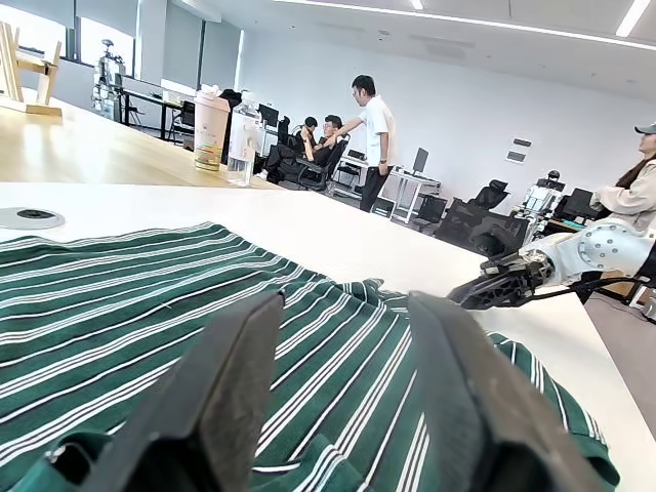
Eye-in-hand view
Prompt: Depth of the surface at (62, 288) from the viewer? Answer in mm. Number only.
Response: 222

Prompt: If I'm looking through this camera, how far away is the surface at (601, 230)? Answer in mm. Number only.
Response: 375

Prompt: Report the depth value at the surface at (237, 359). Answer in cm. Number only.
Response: 7

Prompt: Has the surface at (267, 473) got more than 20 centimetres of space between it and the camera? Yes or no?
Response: no

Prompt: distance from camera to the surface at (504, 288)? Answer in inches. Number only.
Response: 15

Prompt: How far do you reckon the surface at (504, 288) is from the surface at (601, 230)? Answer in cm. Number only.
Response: 14

